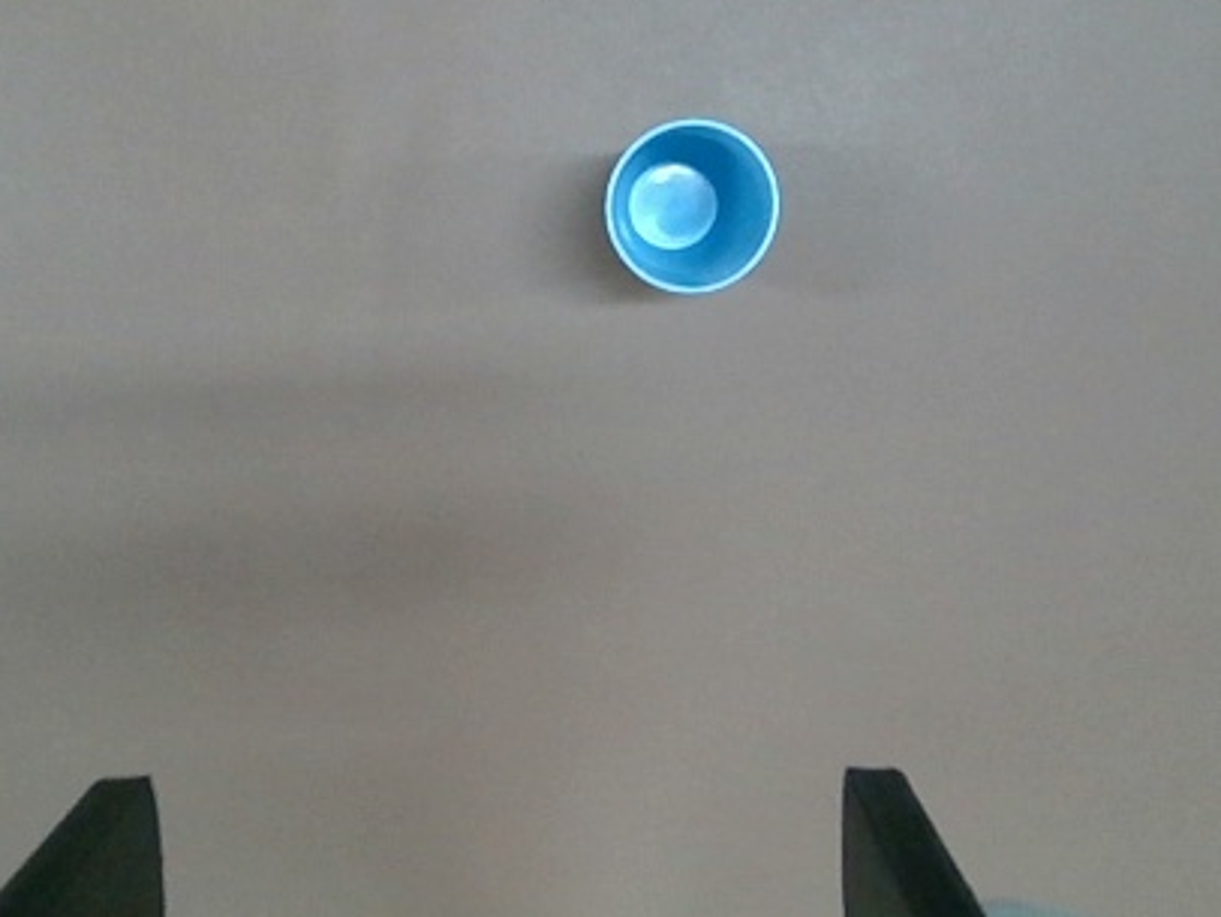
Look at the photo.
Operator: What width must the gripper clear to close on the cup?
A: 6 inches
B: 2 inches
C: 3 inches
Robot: C
